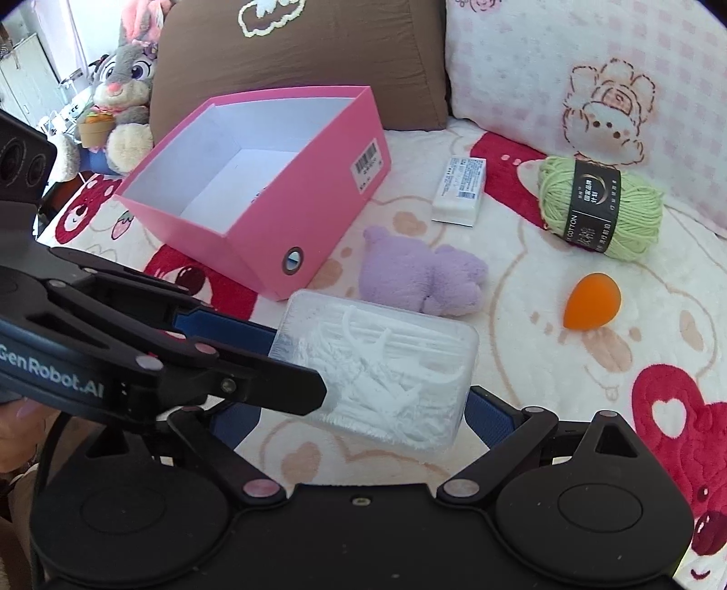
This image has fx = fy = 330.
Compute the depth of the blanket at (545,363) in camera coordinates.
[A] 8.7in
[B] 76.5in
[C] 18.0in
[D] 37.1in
[A]
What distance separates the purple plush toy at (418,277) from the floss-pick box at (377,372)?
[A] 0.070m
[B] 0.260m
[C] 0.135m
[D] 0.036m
[C]
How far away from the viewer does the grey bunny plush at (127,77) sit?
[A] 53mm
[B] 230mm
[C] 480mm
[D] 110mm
[C]
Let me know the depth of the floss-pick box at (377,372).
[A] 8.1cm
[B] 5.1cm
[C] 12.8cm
[C]
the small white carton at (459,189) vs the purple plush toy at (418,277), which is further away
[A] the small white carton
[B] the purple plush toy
[A]
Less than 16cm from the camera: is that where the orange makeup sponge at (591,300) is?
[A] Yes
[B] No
[B]
